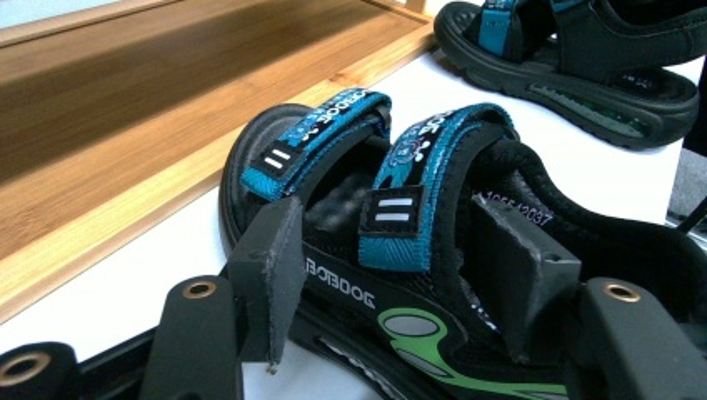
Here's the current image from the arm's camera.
the surface at (521, 89) range from camera (cm): 26.6
more remote of the surface at (344, 372) and the surface at (671, 174): surface at (671, 174)
the surface at (534, 124) camera depth (cm): 25.6
camera range to the surface at (472, 119) (cm): 9.1
farthest of the surface at (167, 327) and the surface at (632, 32): surface at (632, 32)
d(the surface at (472, 119), the surface at (167, 327)) (cm): 7.9
distance from the surface at (344, 372) to the surface at (671, 174) (cm): 24.3
